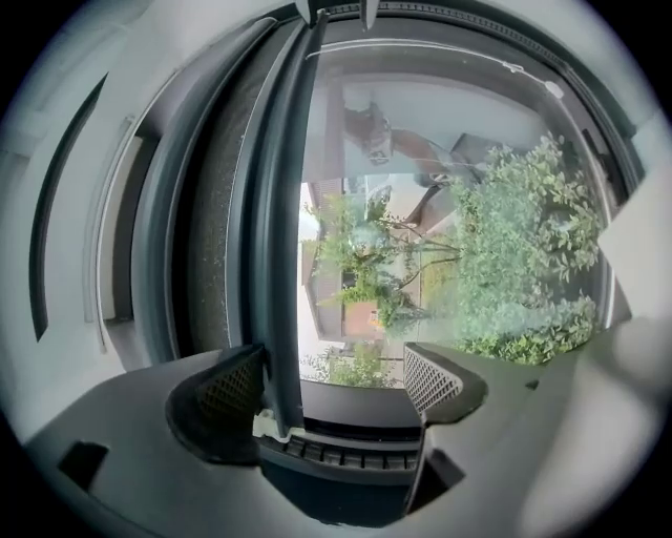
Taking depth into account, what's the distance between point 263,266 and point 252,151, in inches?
That's roughly 2.7 inches.
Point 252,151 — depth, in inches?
3.0 inches, roughly.
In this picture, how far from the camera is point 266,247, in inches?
Around 3.0 inches.
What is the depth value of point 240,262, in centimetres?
7.7 centimetres.
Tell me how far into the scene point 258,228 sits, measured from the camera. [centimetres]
7.7 centimetres.
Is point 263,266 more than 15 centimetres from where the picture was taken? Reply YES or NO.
NO
